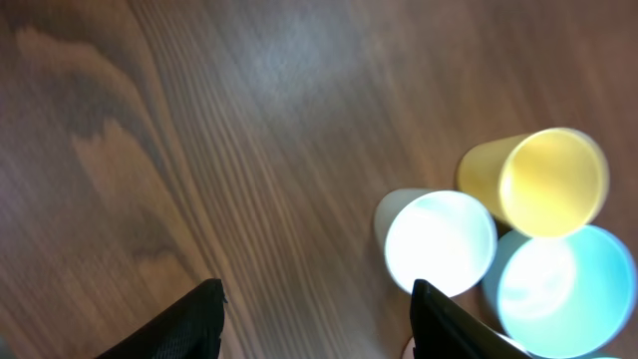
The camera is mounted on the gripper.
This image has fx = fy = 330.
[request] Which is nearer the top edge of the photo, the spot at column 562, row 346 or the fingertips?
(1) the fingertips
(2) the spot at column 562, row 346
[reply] 1
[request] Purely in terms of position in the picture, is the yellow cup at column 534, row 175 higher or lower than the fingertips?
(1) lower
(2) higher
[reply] 2
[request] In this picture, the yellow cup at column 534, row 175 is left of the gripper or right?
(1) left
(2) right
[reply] 2
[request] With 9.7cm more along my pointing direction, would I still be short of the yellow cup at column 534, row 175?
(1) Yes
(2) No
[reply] 1
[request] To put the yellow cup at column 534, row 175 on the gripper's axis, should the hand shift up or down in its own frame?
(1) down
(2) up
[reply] 1
